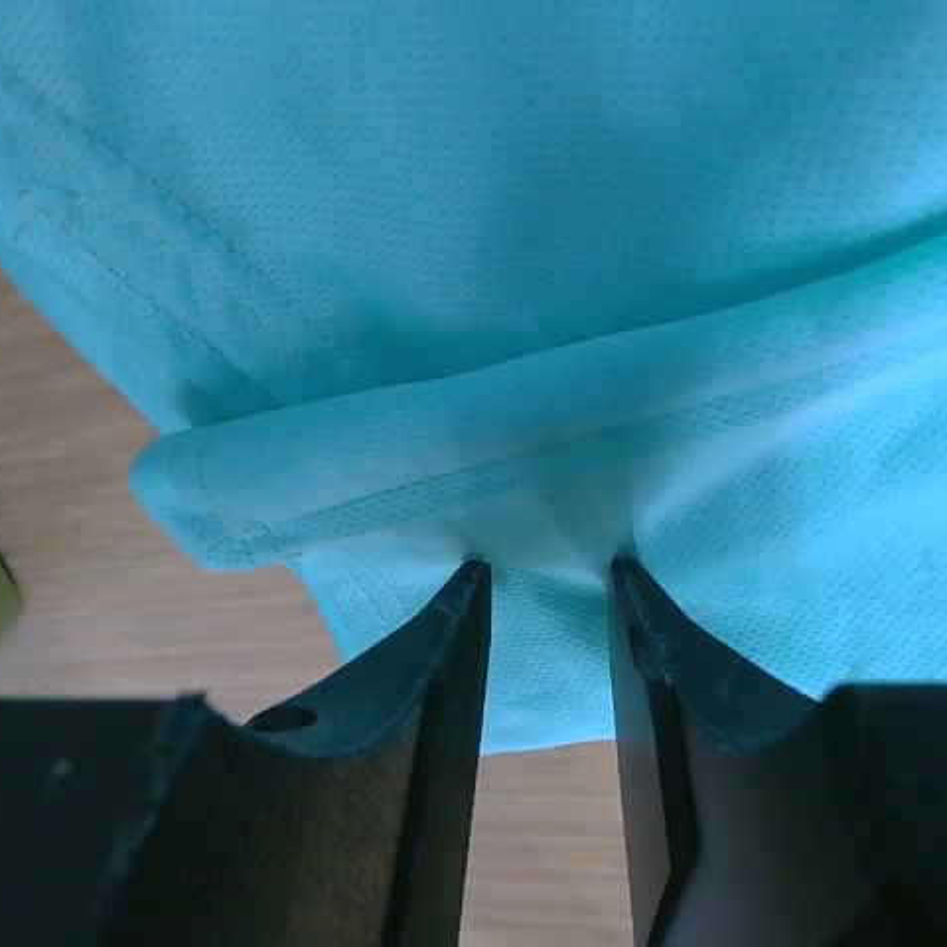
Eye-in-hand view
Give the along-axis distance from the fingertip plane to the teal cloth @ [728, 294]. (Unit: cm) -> 0.9 cm
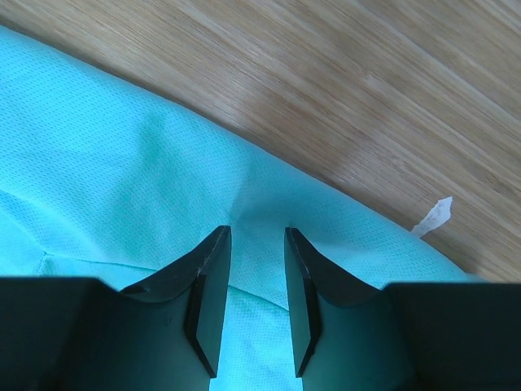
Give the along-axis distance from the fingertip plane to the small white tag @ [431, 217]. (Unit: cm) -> 0.8 cm
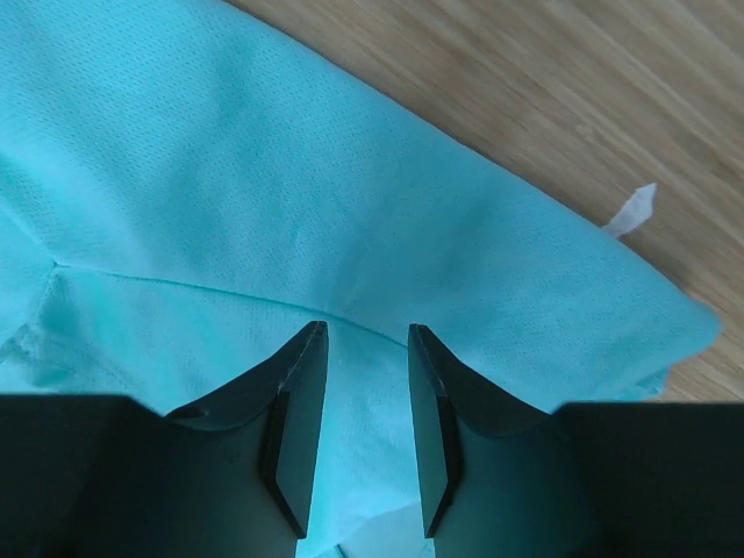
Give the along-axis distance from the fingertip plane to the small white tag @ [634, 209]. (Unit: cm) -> 3.6 cm
